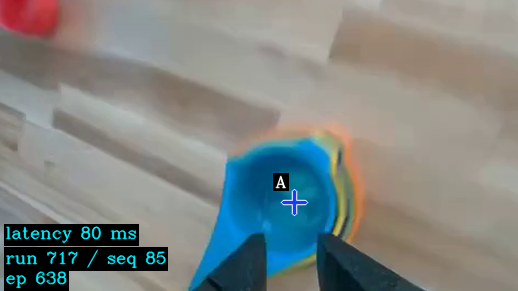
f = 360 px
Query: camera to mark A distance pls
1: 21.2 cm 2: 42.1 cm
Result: 1
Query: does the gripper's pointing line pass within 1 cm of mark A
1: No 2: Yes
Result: 1
